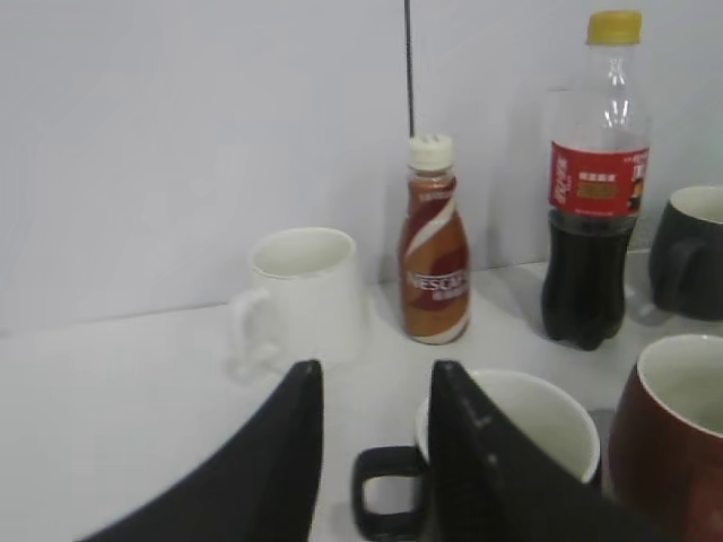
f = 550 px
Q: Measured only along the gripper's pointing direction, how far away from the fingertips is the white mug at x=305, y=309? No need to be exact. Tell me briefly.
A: Around 250 millimetres to go.
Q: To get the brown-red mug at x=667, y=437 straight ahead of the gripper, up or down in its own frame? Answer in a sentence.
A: To aim directly at the brown-red mug at x=667, y=437, the end effector must shift, in its own frame, down.
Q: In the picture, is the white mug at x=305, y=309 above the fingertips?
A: Yes.
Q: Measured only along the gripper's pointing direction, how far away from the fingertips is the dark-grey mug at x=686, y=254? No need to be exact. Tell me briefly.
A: Around 285 millimetres to go.
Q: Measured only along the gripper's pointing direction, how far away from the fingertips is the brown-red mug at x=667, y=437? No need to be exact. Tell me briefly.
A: Around 108 millimetres to go.
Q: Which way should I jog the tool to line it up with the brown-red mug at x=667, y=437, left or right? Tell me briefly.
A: Right, I think.
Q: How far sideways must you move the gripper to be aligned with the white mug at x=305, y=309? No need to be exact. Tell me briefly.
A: From here, 43 millimetres to the left.
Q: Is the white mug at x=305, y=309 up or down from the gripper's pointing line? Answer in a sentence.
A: For pointing at the white mug at x=305, y=309, the required vertical shift in the end effector's frame is down.
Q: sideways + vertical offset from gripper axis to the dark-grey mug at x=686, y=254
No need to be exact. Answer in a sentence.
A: It's 235 millimetres to the right and 77 millimetres down.
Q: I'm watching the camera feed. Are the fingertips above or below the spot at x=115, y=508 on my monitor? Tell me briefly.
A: In the photo, the fingertips are above the spot at x=115, y=508.
